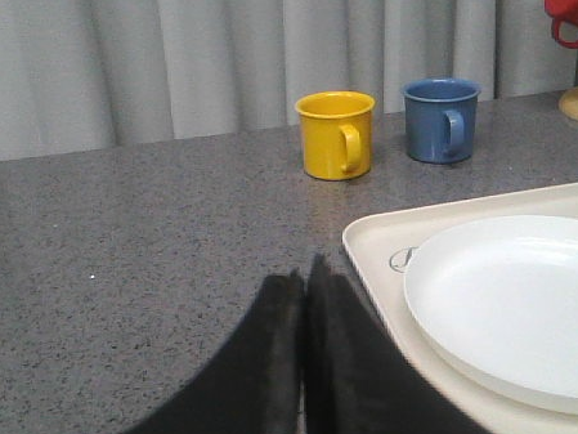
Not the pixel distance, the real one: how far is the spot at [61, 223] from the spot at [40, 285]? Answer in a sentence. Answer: The spot at [40, 285] lies at a distance from the spot at [61, 223] of about 106 millimeters.
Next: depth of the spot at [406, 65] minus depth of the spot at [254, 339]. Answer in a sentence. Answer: Compared with the spot at [254, 339], the spot at [406, 65] is farther from the lens by 682 millimeters.
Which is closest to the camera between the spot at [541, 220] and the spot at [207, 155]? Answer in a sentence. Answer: Between the spot at [541, 220] and the spot at [207, 155], the lens is nearest to the spot at [541, 220].
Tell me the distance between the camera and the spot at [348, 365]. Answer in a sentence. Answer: In this image, the depth of the spot at [348, 365] is roughly 86 millimeters.
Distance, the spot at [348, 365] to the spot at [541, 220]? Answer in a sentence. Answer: distance from the spot at [348, 365] to the spot at [541, 220] is roughly 429 millimeters
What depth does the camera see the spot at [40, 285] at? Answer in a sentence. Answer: In this image, the depth of the spot at [40, 285] is roughly 491 millimeters.
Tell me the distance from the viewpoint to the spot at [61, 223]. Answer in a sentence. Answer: As far as I can tell, the spot at [61, 223] is 584 millimeters from the camera.
